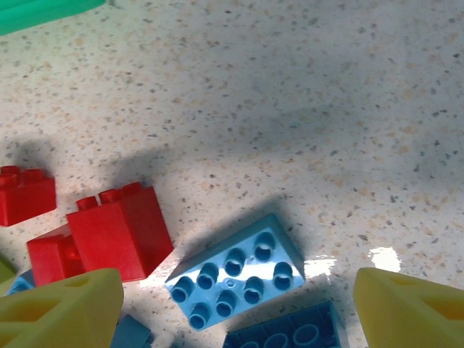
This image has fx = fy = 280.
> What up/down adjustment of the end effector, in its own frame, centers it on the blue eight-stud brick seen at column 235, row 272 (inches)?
Move 1.0 in down.
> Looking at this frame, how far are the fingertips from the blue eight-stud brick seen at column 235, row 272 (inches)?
Estimated at 1.5 in.
